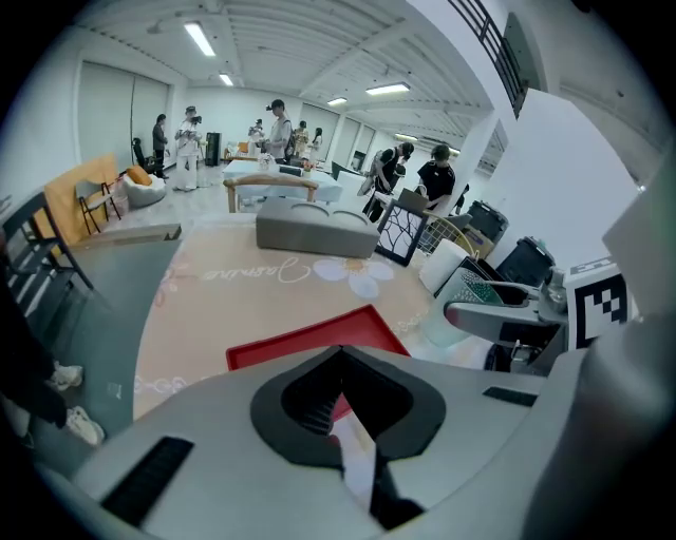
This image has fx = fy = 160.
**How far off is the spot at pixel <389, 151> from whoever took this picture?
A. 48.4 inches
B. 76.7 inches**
B.

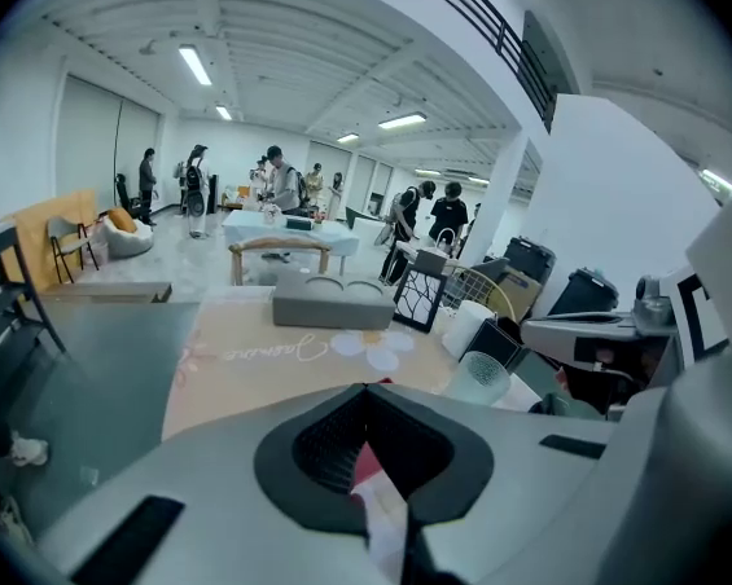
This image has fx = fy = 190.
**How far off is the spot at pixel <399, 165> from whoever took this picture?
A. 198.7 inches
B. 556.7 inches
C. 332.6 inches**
A.

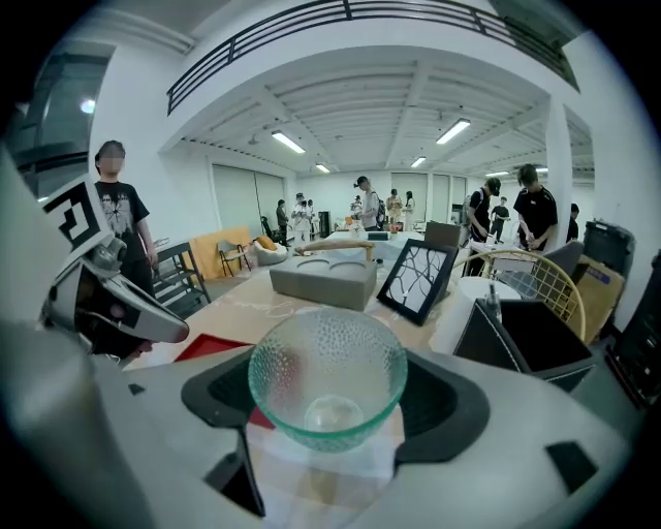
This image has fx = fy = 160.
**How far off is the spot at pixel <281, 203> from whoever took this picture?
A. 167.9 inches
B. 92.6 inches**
A.

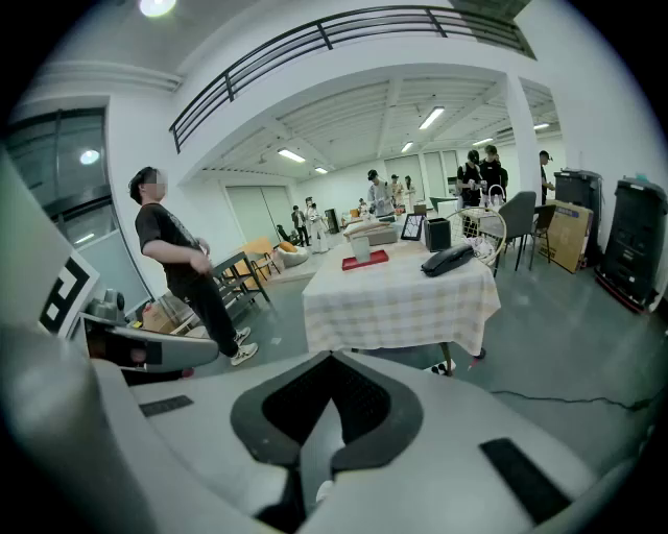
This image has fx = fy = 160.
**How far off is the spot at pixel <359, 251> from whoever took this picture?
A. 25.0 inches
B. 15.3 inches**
A.

